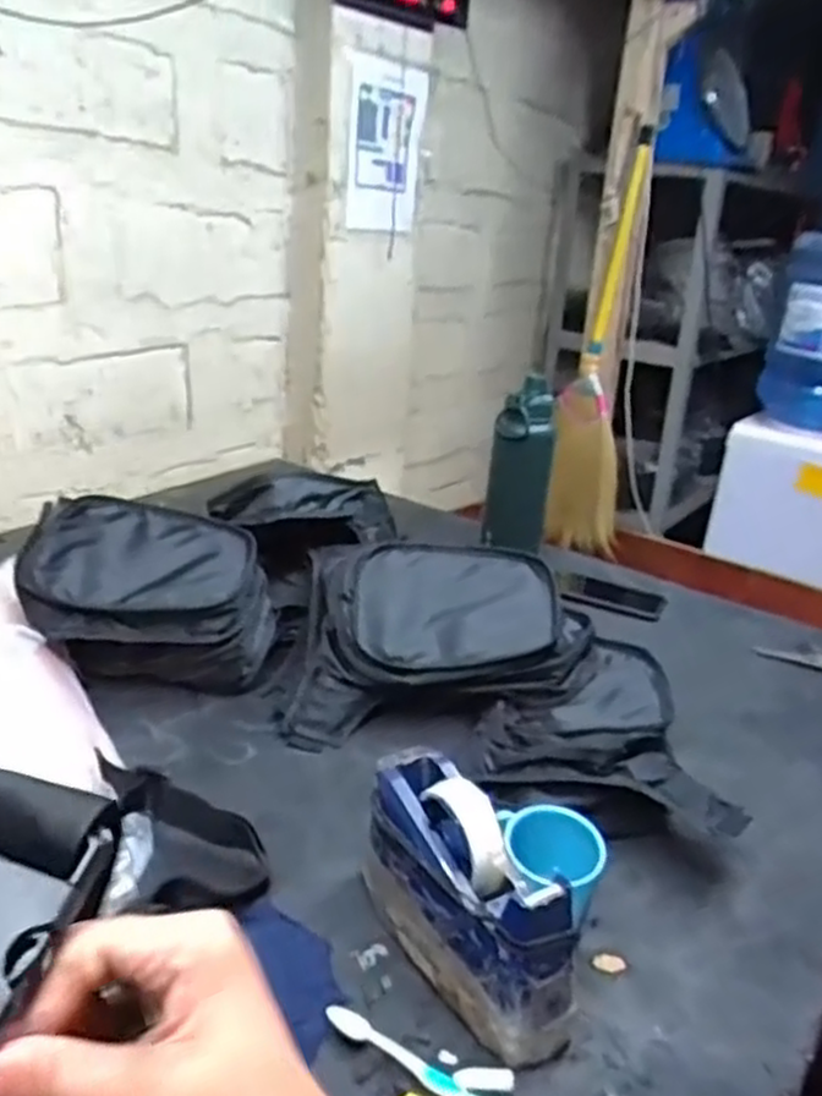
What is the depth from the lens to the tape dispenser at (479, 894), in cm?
62.8
